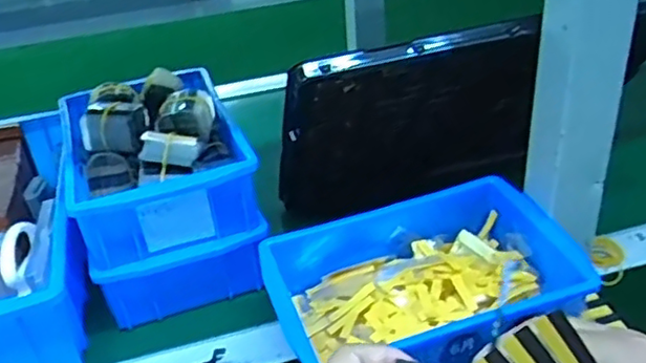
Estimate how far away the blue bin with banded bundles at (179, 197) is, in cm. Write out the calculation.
Endpoints: (66, 206), (256, 154)
Real span: about 16.3 cm
Span in pixels = sqrt((256 - 66)^2 + (206 - 154)^2) = 197 px
Focal length: about 670 px
Distance from the camera = focal length * real span / span in pixels = 670 * 16.3 / 197 = 55.4 cm
